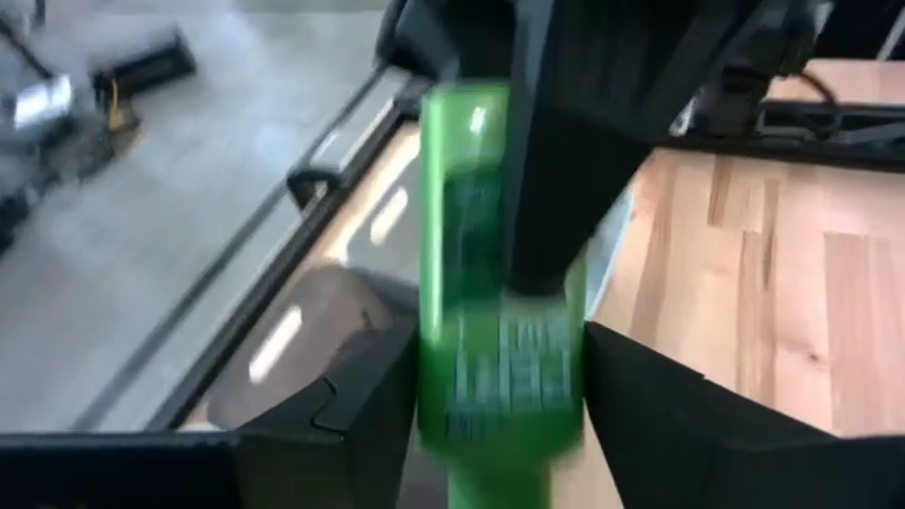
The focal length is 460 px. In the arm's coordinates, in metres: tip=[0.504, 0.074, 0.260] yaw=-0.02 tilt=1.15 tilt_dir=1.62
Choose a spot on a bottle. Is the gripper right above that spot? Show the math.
Bottle: at (501, 417)
Spot straight below the gripper: (498, 337)
Offset right in the image ~ -0.001 m
Offset up in the image ~ -0.022 m
Image right, in the arm's axes = (cos(yaw), sin(yaw)) = (cos(-0.02), sin(-0.02)) = (1.000, -0.020)
Image up, in the arm's axes = (-sin(yaw), cos(yaw)) = (0.020, 1.000)
Move = offset right * image right + offset up * image up = -0.001 * (1.000, -0.020) + (-0.022) * (0.020, 1.000) = (-0.001, -0.022) m
New position = tip + move = (0.504, 0.074) + (-0.001, -0.022) = (0.503, 0.052) m
Distance to move = sqrt((-0.001)**2 + (-0.022)**2) = 0.022 m
Lined up (within 0.02 m)? 0.022 >= 0.02, so no
